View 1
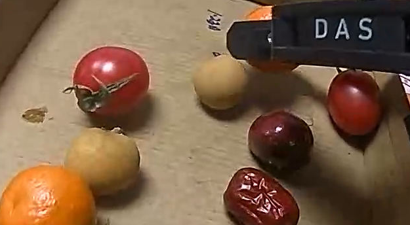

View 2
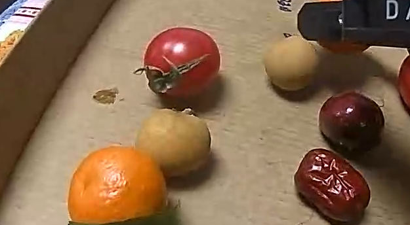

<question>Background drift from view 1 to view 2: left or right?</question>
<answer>right</answer>
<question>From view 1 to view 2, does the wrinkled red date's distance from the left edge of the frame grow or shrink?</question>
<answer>grow</answer>
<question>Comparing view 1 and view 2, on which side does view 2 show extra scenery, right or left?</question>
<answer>left</answer>
